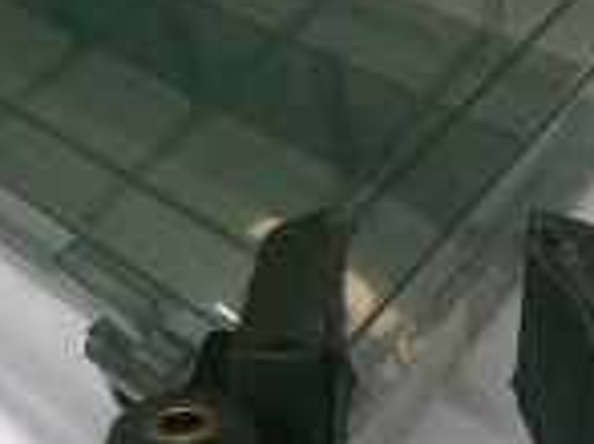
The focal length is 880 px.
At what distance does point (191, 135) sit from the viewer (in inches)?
8.90

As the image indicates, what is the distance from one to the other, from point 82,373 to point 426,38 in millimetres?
122

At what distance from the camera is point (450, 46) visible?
0.755ft

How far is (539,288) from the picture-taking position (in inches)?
3.87

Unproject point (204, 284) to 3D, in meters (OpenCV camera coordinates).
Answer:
(-0.020, 0.014, 0.198)

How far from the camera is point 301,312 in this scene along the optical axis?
3.37 inches

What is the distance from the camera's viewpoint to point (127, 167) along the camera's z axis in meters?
0.225

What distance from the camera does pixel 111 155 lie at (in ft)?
0.747

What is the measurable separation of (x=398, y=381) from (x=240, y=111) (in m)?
0.103

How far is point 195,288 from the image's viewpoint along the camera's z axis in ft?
0.649

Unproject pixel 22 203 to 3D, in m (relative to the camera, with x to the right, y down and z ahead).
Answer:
(-0.049, -0.003, 0.162)

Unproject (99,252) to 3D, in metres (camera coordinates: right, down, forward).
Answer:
(-0.032, 0.005, 0.148)

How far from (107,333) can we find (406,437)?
59mm

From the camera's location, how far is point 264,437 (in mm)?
80

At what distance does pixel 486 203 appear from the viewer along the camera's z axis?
143 mm

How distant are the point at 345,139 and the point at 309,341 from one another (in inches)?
4.63
